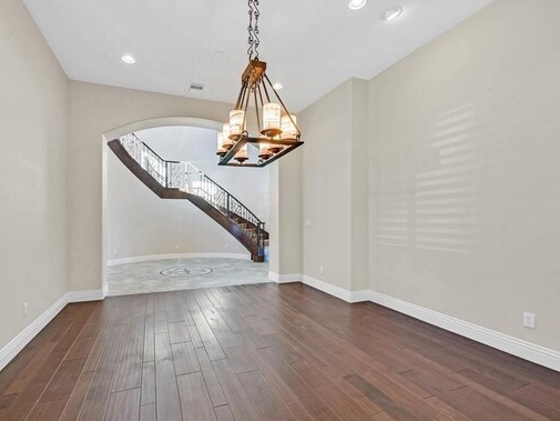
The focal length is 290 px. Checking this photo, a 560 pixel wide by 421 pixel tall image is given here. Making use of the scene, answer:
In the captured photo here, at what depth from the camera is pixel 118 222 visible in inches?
316

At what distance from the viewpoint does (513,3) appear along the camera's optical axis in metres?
2.93

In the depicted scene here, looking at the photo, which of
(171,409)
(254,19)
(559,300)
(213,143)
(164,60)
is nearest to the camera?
(171,409)

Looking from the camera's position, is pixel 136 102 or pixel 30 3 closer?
pixel 30 3

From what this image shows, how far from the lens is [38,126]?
3.07 meters

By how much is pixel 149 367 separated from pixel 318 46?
3.88 metres

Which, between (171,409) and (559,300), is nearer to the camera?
(171,409)

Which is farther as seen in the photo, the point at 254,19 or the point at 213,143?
the point at 213,143

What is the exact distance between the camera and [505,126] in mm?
2970

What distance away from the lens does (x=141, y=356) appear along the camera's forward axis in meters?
2.56

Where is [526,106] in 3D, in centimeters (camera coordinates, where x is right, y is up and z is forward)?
(214, 91, 283)

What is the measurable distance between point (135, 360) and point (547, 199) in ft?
12.4

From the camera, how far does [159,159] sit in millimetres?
9701

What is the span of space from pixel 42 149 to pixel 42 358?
2.27 m

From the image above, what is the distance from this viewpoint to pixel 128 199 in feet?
27.3

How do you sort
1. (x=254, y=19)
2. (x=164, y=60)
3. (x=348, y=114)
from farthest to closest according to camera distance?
(x=348, y=114) > (x=164, y=60) > (x=254, y=19)

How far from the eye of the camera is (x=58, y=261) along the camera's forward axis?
3.64 m

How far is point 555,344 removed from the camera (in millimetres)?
2609

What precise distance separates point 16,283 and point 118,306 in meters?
1.69

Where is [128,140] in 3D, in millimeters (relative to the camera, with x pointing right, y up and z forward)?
(-4725, 2147, 8738)

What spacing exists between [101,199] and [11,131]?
1.99m

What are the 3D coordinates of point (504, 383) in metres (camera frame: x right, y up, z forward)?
(1.67, -1.31, 2.36)

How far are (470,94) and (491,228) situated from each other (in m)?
1.37
